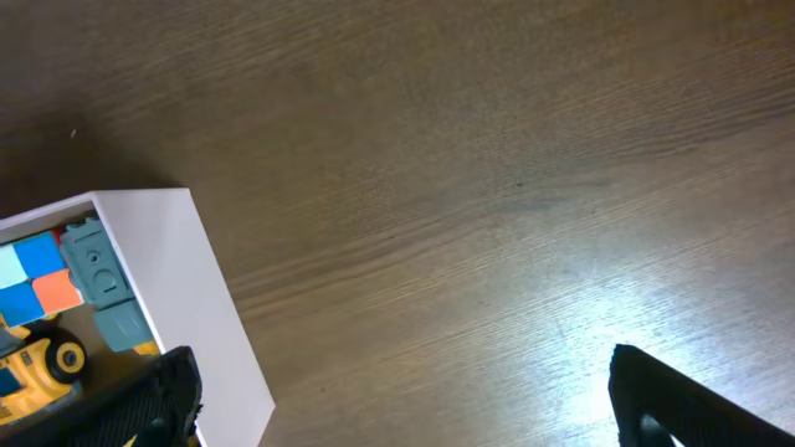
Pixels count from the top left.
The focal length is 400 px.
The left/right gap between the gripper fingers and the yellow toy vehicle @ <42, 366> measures twenty-four centimetres left.
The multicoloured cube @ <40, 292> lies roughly twenty-eight centimetres from the fingertips.
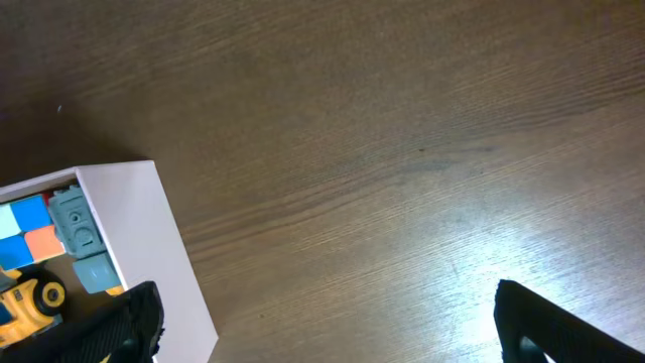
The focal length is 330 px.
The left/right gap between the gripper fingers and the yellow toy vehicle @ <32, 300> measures twenty-four centimetres left.
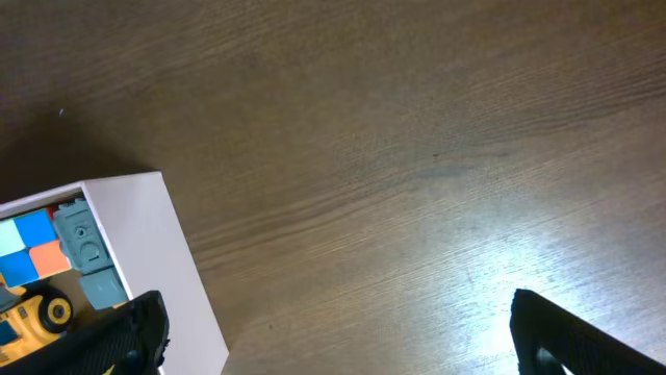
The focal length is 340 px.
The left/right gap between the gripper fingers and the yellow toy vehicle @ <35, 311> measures twenty-four centimetres left.
